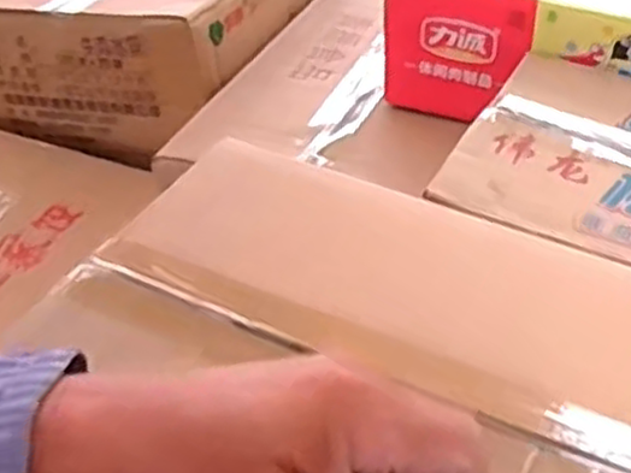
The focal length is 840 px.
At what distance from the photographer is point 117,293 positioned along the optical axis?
0.437m

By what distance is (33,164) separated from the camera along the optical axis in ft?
2.833

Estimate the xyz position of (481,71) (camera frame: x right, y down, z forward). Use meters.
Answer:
(0.146, -0.145, 0.721)

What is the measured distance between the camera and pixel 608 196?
53.4 centimetres

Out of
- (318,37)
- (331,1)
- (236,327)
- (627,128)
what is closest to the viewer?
(236,327)

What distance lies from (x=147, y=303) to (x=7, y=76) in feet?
1.881

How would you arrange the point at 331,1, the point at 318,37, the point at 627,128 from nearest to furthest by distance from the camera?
the point at 627,128 → the point at 318,37 → the point at 331,1

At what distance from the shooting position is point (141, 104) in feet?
2.814

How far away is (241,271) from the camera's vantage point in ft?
1.479

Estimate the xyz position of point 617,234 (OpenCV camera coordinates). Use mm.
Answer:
(190, -1, 512)

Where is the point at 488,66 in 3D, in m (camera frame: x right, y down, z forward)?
(0.151, -0.149, 0.715)

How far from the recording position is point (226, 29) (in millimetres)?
842

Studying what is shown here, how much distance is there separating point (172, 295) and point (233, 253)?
39 mm

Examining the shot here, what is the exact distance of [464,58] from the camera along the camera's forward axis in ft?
2.361

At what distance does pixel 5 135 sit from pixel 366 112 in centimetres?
38.5

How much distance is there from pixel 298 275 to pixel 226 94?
0.416 metres

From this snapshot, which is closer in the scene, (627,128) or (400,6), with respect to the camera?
(627,128)

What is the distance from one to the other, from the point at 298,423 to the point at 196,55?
590 mm

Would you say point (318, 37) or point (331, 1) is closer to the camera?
point (318, 37)

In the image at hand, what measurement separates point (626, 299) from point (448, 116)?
1.294ft

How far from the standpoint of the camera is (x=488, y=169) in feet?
1.830

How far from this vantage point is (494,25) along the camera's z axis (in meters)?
0.691

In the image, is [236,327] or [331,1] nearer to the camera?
[236,327]
